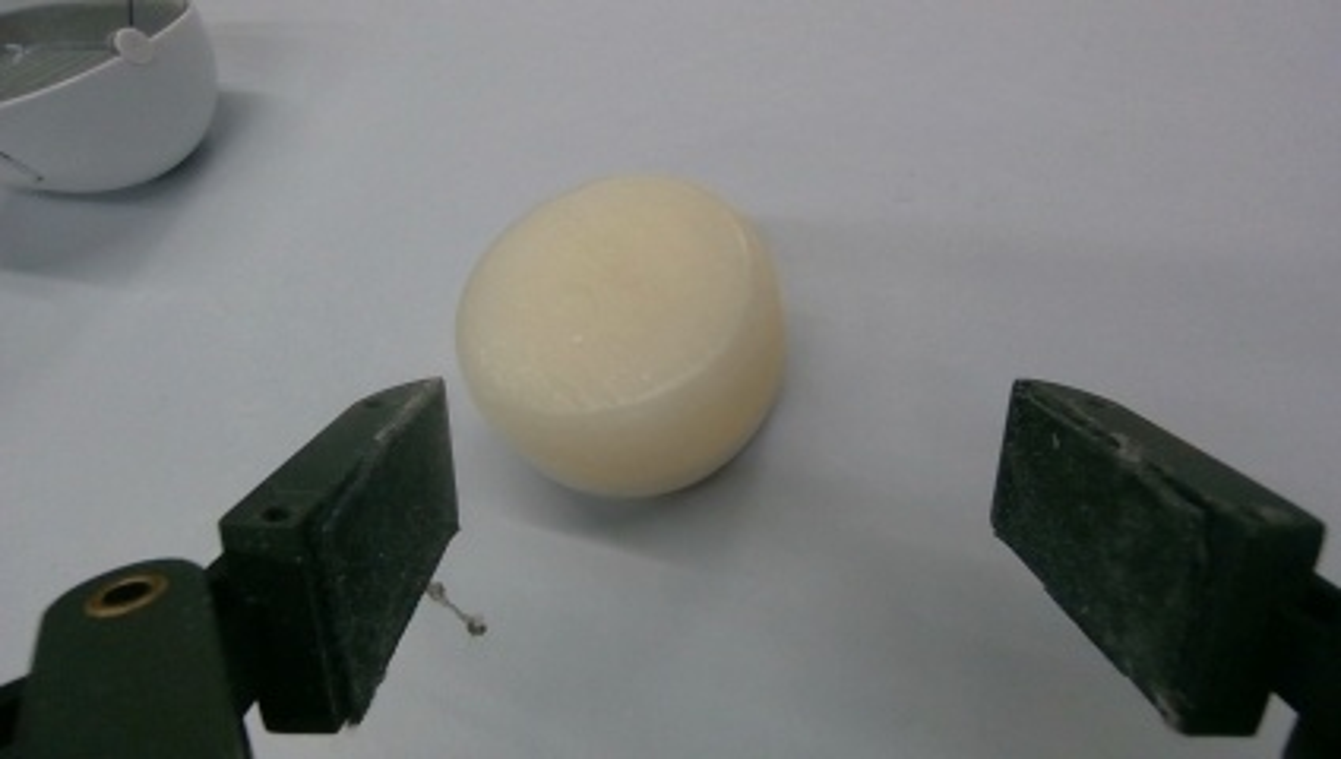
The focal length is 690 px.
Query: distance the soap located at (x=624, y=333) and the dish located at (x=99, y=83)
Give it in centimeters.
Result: 19.4 cm
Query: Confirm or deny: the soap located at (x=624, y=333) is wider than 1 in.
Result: yes
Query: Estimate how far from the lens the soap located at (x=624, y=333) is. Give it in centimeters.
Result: 12.5 cm
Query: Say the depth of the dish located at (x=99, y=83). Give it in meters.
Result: 0.202 m
